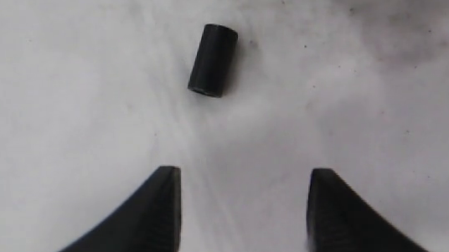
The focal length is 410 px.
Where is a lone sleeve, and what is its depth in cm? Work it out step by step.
Position in the image: (213, 59)
Edges: (204, 95), (221, 26)
Size in pixels = sqrt((221 - 204)^2 + (95 - 26)^2) = 71 px
True size: about 3.5 cm
Distance from the camera = focal length * true size / size in pixels = 410 * 3.5 / 71 = 20.2 cm
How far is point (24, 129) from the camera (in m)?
0.205
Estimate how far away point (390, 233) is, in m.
0.083
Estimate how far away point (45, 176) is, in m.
0.203
